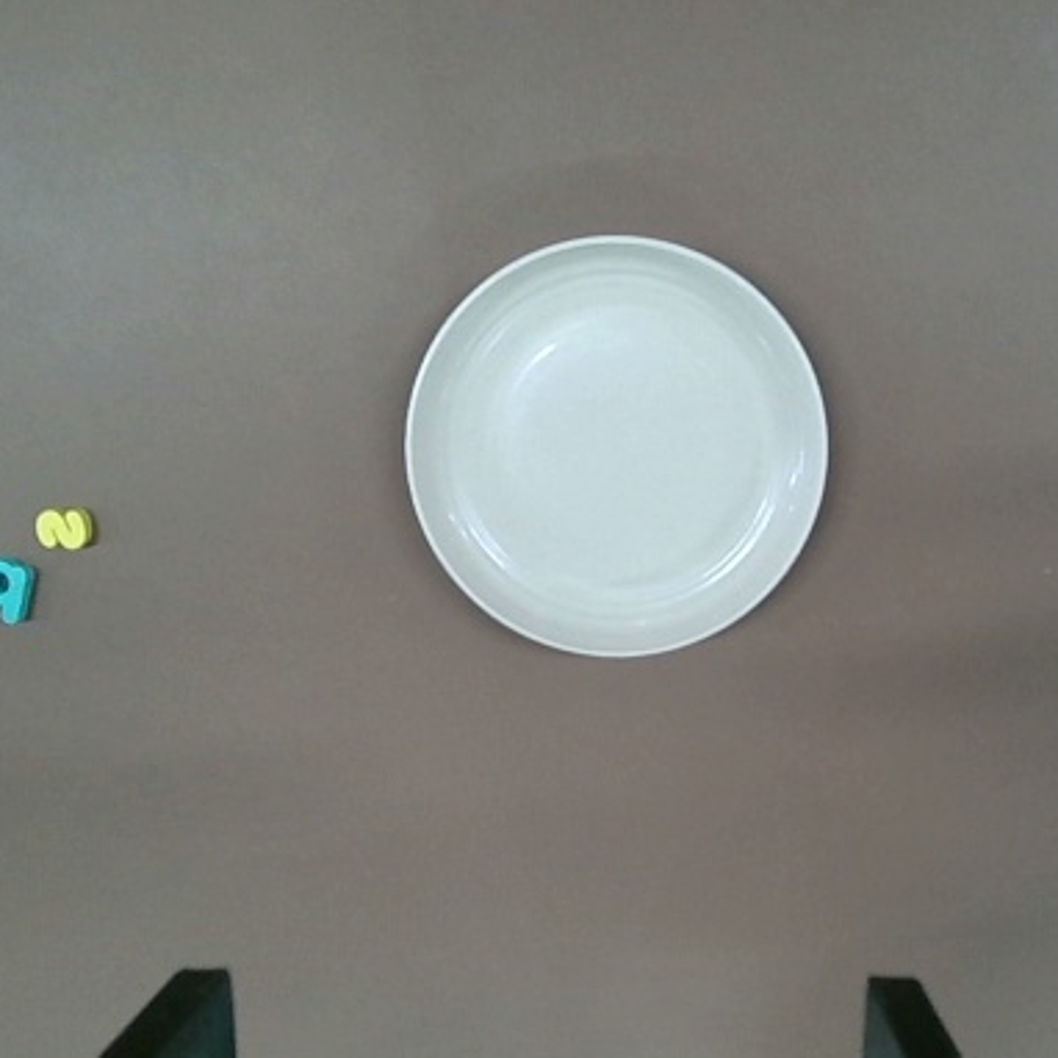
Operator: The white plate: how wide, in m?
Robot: 0.198 m
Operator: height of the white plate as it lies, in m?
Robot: 0.018 m
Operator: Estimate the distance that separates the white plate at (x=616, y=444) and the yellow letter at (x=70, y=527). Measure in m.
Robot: 0.279 m
